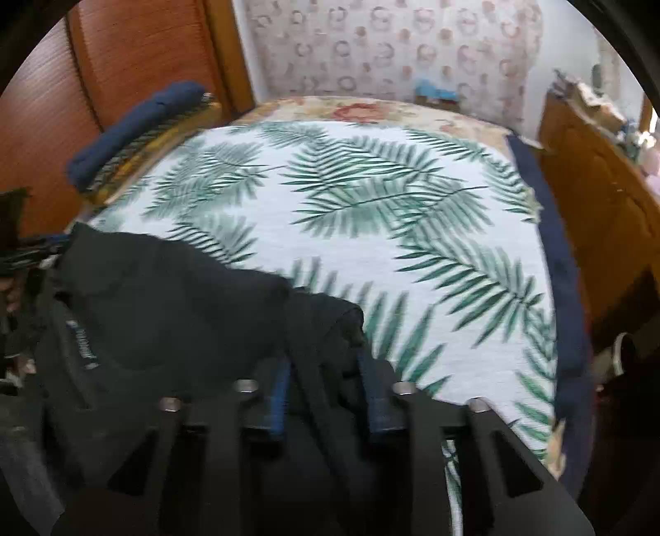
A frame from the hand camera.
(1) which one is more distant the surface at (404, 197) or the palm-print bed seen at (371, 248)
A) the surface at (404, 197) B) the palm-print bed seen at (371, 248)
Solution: A)
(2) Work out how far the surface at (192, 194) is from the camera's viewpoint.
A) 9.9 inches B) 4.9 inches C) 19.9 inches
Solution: A)
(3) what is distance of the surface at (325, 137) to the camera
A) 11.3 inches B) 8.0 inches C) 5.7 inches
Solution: A)
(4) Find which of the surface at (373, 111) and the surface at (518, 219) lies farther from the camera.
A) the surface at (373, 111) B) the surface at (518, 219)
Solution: A)
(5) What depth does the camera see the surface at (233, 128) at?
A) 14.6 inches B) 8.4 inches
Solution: A)
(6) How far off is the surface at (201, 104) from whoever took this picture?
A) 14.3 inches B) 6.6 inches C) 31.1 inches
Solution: A)
